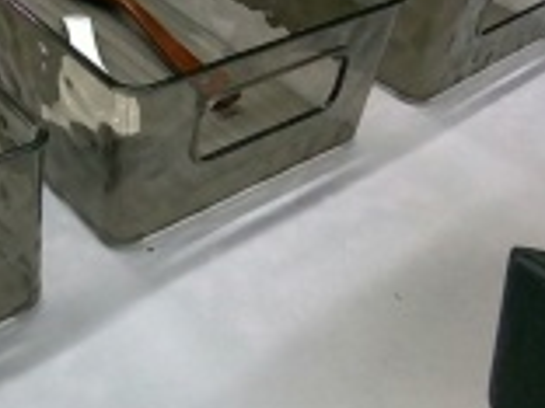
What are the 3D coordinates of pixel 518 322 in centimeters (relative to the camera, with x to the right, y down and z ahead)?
(2.7, 1.4, 9.0)

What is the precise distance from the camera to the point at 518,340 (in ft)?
0.296

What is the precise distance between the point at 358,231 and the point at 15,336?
0.153 m

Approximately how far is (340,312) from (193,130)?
90 millimetres

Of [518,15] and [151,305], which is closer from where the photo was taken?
[151,305]

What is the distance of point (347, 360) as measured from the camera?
28.1cm

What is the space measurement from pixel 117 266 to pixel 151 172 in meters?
0.041

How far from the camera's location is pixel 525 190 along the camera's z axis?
38.4cm

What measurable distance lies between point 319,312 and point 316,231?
46mm

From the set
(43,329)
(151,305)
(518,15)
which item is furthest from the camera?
(518,15)

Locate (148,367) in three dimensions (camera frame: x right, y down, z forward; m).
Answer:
(-0.044, 0.057, 0.259)

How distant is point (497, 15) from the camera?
0.429 meters

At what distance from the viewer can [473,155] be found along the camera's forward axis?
39.8 centimetres

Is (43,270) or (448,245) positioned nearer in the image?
(43,270)

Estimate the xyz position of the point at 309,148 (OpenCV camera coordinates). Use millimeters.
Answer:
(15, -25, 358)

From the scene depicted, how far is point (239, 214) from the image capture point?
329mm

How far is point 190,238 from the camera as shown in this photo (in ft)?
1.019

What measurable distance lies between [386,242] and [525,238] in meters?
0.065

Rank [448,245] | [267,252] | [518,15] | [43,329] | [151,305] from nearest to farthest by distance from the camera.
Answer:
[43,329] < [151,305] < [267,252] < [448,245] < [518,15]

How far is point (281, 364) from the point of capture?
27.3 centimetres

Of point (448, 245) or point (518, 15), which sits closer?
point (448, 245)

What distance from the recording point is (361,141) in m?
0.388

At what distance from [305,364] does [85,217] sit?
0.106 metres
